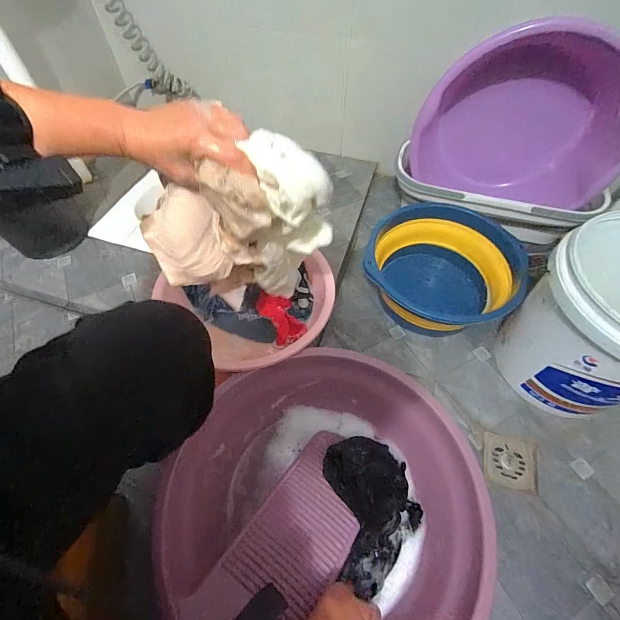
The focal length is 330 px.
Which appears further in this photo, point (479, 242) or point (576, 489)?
point (479, 242)

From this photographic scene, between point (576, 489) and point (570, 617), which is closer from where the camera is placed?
point (570, 617)

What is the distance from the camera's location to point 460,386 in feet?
2.576

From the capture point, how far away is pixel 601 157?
3.021ft

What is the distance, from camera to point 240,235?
0.379m

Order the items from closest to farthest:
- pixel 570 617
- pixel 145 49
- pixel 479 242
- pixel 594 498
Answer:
pixel 570 617 < pixel 594 498 < pixel 479 242 < pixel 145 49

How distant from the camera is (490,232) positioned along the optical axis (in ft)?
2.814

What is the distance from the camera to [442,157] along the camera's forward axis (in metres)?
1.073

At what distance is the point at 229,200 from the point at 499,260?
0.757m

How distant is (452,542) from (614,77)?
1.100 meters

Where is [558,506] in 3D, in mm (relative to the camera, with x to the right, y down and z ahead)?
(483, 382, 651)

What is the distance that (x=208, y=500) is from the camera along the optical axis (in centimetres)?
57.9

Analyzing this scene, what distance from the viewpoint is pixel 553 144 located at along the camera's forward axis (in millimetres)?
959

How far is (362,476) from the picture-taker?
61.0 centimetres

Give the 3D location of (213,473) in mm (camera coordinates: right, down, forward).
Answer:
(-172, 293, 599)

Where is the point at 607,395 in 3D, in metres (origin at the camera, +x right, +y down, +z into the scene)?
(0.546, 0.156, 0.613)

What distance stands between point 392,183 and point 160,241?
0.923m

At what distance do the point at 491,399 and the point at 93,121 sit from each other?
2.813ft

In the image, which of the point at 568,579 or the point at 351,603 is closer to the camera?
the point at 351,603

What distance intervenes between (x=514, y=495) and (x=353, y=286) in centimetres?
58.2

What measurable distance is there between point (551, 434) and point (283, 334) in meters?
0.619

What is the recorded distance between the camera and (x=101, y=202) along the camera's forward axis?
0.993 meters

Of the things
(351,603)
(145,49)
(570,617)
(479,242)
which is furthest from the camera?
(145,49)
